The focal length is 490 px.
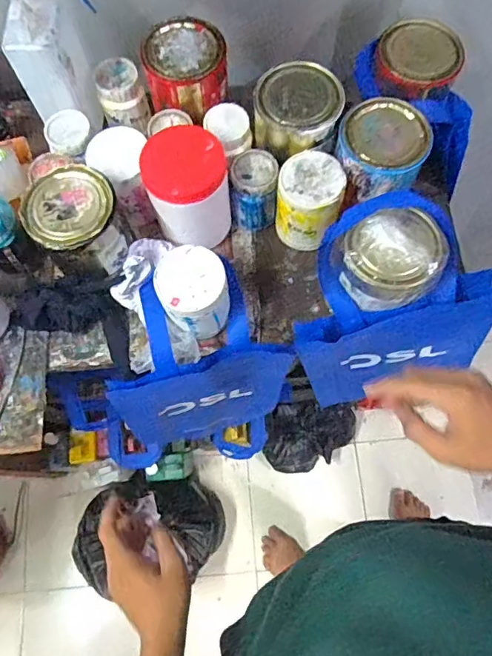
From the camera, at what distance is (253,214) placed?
0.66 meters

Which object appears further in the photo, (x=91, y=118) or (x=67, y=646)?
(x=67, y=646)

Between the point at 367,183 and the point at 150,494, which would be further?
the point at 150,494

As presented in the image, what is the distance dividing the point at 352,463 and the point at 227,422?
420mm

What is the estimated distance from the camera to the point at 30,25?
0.58 meters

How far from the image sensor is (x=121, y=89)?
673 mm

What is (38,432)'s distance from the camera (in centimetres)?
62.1

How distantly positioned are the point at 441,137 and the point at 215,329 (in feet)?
1.33

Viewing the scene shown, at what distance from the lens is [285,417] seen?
4.192ft

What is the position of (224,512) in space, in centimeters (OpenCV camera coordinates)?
(-5.8, 50.7, 133.8)

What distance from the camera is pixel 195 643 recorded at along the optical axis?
1.21m

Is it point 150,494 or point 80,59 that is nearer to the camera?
point 80,59

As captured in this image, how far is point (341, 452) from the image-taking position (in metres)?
1.35

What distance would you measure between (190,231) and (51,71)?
0.26 m

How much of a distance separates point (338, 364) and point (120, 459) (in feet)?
2.21

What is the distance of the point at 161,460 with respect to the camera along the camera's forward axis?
1.18 m

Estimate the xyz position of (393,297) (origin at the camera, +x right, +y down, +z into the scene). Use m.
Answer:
(0.162, -0.034, 0.536)

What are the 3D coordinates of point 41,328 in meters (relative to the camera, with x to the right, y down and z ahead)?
(-0.277, 0.001, 0.662)

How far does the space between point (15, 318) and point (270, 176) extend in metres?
0.39

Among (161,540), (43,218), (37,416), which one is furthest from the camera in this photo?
(37,416)

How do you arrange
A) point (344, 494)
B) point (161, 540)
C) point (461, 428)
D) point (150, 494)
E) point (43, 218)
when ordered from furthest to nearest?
point (344, 494)
point (150, 494)
point (43, 218)
point (161, 540)
point (461, 428)

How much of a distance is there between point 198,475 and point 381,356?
0.81 meters

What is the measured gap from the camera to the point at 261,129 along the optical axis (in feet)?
2.09
